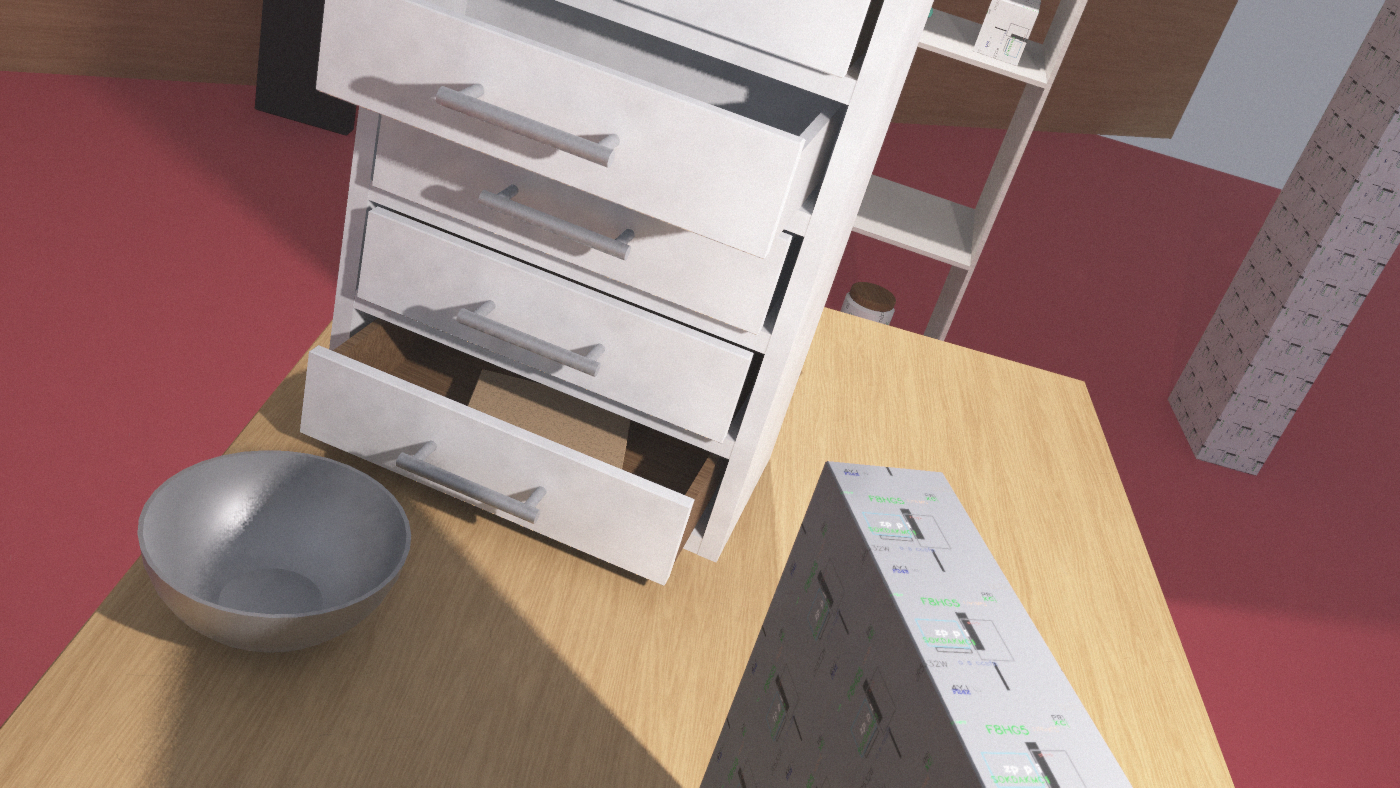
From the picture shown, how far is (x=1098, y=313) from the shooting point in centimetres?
338.2

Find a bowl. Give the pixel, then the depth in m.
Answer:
(272, 548), 0.830 m

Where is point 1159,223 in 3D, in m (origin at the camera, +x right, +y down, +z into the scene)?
(1.618, -0.600, 4.265)

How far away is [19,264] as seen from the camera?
7.180ft

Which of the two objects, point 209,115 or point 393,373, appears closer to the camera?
point 393,373

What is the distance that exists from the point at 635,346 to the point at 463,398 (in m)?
0.21

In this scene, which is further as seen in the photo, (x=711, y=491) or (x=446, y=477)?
(x=711, y=491)

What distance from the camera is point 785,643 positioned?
22.60 inches

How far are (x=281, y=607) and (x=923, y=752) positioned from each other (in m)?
0.50

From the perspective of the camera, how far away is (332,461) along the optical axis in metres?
0.83

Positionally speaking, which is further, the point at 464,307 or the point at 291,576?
the point at 464,307

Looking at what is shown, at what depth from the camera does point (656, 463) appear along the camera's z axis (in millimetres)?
1021

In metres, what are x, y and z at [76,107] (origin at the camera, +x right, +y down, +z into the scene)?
(-1.435, -0.659, 2.787)

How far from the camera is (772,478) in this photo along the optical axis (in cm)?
108.3

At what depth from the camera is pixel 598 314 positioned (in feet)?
2.89

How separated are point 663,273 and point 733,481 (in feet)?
0.57

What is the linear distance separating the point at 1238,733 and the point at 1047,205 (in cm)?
245.6

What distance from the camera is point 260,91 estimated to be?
3.01 m
